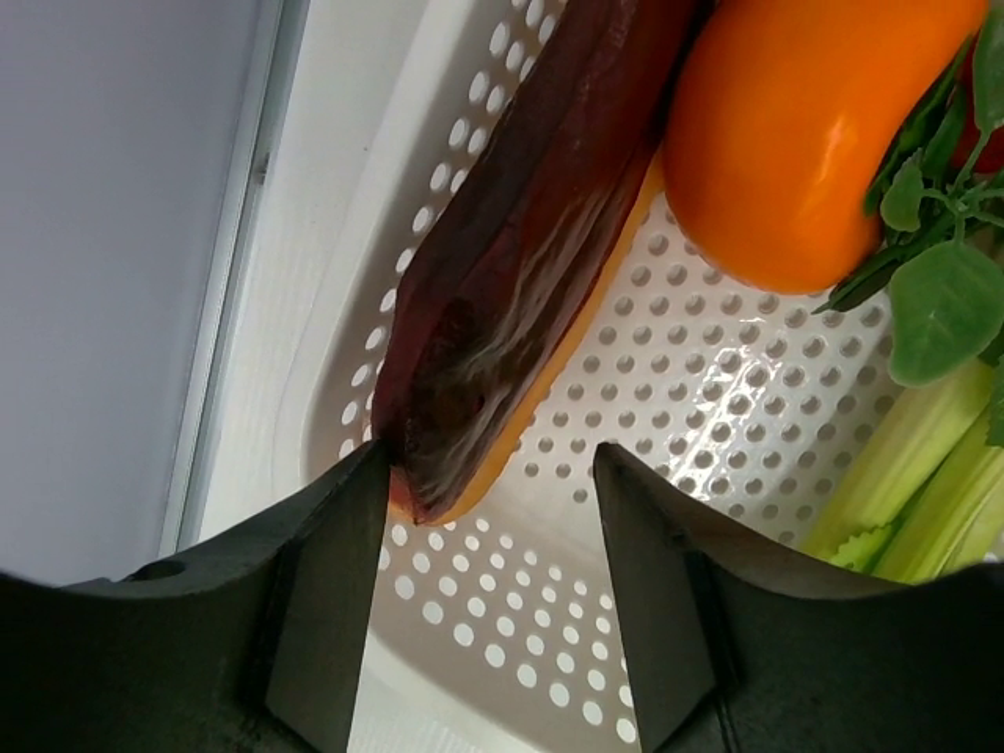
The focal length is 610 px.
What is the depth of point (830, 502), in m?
0.20
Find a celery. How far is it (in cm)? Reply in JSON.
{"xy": [929, 419], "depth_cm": 18.2}
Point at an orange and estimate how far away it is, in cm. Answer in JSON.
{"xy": [796, 94], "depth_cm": 13.0}
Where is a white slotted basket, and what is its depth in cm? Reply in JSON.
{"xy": [747, 396], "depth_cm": 21.6}
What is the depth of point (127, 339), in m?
0.24
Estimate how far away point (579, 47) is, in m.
0.13
